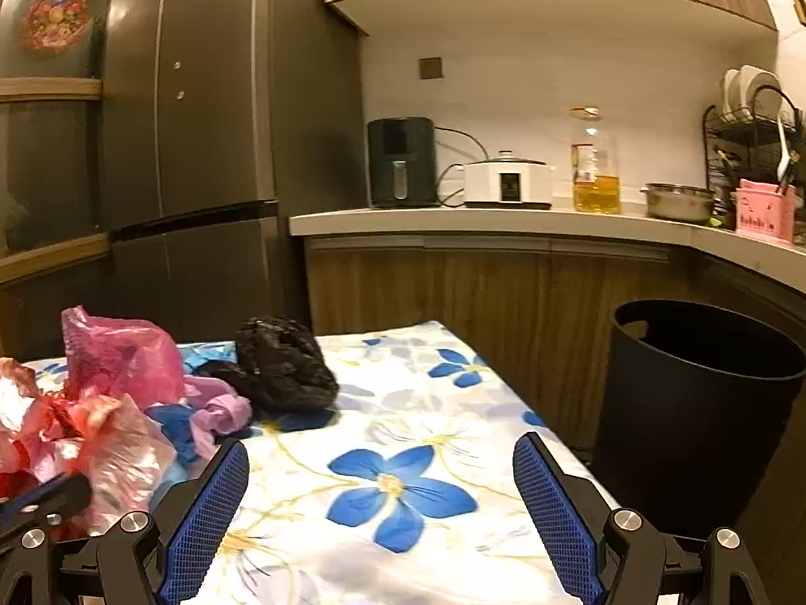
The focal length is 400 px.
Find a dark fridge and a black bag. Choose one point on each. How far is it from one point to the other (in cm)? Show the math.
Dark fridge: at (217, 120), depth ≈ 81.7 cm
Black bag: at (282, 367), depth ≈ 29.4 cm
Gap across the image ≈ 66.1 cm
Depth gap = 81.7 - 29.4 = 52.3 cm
Distance = sqrt(gap across the image^2 + depth gap^2) = sqrt(66.1^2 + 52.3^2) = 84.3 cm
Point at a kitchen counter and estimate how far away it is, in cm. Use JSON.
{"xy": [516, 222], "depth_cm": 80.7}
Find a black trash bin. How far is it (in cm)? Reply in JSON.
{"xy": [698, 406], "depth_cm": 22.2}
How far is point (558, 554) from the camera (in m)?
0.08
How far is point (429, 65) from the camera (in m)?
1.21
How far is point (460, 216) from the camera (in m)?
0.84
